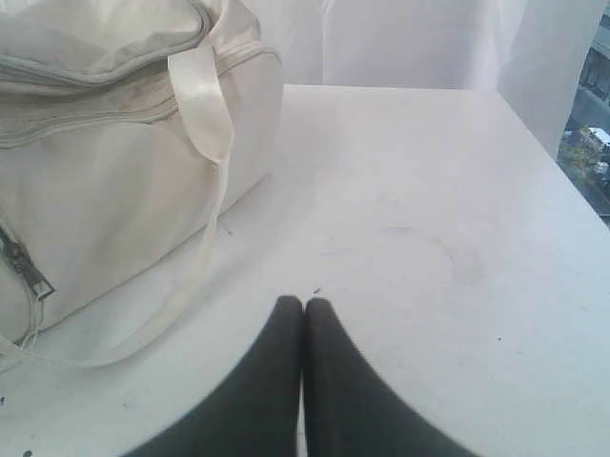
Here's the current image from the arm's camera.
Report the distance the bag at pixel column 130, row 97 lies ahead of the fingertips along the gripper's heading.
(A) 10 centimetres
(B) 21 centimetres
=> B
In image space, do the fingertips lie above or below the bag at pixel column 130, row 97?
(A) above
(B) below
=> B
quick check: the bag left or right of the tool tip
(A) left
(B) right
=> A
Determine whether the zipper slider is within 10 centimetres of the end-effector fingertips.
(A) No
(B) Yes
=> A
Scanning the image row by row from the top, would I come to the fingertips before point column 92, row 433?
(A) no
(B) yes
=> B
